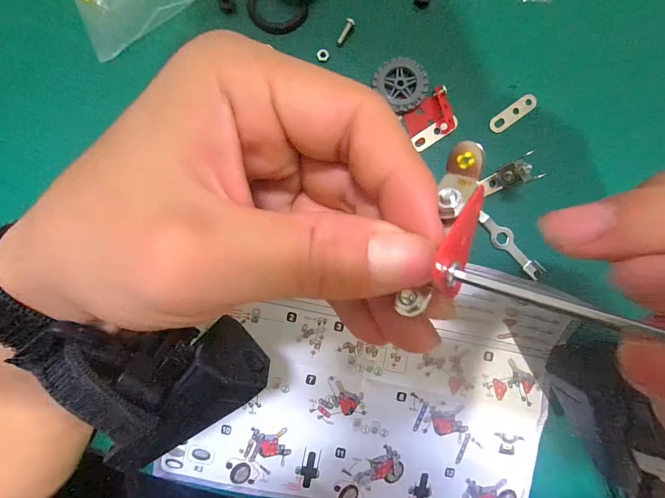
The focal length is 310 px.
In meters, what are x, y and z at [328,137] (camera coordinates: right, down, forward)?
(-0.001, -0.030, 0.084)

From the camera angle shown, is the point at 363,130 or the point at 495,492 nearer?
the point at 363,130

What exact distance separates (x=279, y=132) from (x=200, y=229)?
0.116ft

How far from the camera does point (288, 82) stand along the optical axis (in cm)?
8.1

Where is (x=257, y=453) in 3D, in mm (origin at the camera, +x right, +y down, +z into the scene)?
(-46, 126, 191)

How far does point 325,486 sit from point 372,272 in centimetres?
17.8

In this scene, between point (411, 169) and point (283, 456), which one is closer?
point (411, 169)

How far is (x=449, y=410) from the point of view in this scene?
19.2 centimetres

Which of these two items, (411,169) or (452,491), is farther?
(452,491)

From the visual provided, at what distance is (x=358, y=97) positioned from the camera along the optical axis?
81 mm

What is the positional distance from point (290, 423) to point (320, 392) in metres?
0.03

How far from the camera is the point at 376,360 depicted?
0.636 feet

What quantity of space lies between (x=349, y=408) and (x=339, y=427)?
1.4 cm

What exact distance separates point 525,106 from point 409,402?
20.0 centimetres

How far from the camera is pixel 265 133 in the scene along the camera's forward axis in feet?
0.28

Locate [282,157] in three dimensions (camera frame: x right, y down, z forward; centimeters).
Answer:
(-1.5, -2.7, 9.2)

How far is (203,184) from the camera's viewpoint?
80 mm

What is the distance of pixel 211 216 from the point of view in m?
0.07

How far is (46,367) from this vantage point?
0.346ft

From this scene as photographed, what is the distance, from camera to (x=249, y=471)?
0.19m
